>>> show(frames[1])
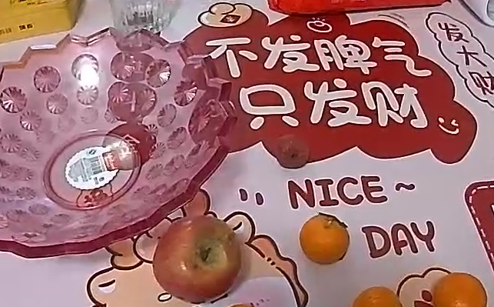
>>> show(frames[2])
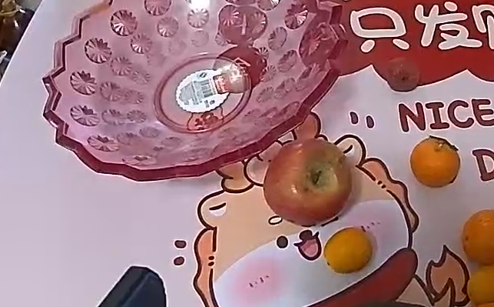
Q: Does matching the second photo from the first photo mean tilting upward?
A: No
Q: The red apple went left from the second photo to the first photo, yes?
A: Yes
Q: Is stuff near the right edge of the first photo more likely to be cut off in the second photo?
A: Yes
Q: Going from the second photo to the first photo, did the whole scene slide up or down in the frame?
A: Down
